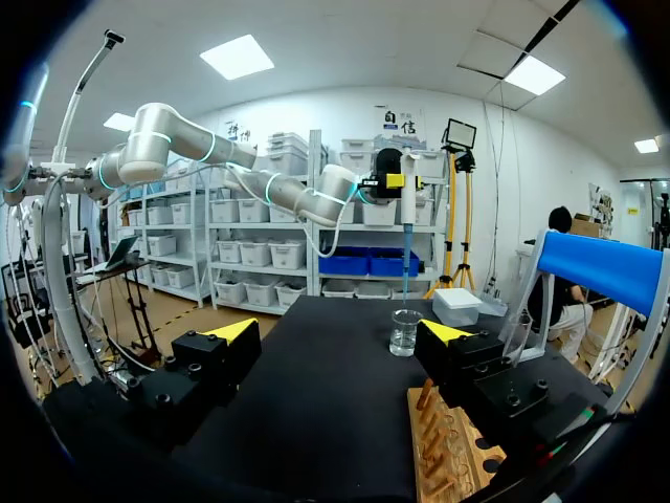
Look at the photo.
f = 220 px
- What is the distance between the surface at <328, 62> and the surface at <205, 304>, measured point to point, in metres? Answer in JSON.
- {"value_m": 3.045}
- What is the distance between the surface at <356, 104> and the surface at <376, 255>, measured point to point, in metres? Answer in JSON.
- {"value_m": 1.742}
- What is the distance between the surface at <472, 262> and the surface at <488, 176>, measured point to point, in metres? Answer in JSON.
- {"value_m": 1.035}
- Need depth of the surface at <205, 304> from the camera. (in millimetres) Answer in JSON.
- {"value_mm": 2253}
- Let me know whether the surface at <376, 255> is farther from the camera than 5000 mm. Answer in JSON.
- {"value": false}
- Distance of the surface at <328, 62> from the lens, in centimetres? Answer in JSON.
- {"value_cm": 169.4}
